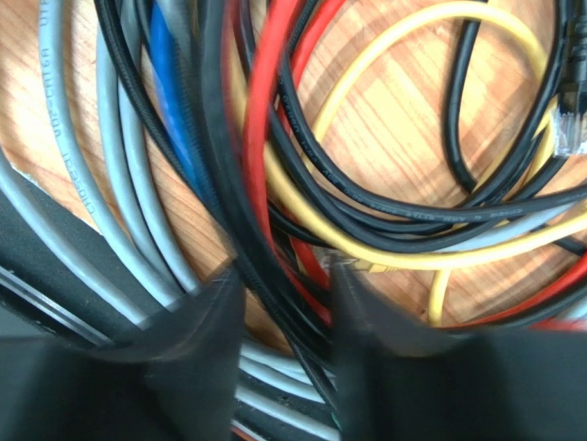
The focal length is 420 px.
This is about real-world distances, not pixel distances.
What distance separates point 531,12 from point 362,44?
0.244 feet

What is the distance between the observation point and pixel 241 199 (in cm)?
11.9

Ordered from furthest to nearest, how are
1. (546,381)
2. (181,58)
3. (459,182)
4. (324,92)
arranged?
(459,182) > (324,92) > (181,58) > (546,381)

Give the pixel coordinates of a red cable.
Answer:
(307, 256)

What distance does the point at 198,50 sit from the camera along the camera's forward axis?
111 mm

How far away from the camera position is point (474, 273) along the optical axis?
191mm

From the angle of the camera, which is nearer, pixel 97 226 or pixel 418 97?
pixel 97 226

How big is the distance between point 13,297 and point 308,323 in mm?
108

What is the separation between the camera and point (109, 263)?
0.151m

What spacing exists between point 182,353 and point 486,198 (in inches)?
5.34

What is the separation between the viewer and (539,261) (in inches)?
7.85

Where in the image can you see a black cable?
(260, 268)

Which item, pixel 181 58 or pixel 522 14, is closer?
pixel 181 58

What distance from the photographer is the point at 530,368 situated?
0.108 ft

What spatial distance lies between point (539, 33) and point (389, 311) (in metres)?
0.148

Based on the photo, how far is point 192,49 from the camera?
4.56 inches

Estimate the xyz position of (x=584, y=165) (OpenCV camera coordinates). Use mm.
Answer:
(134, -26, 193)

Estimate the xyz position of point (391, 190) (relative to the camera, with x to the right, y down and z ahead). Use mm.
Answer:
(41, -12, 173)

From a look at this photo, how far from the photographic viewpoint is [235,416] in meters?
0.180
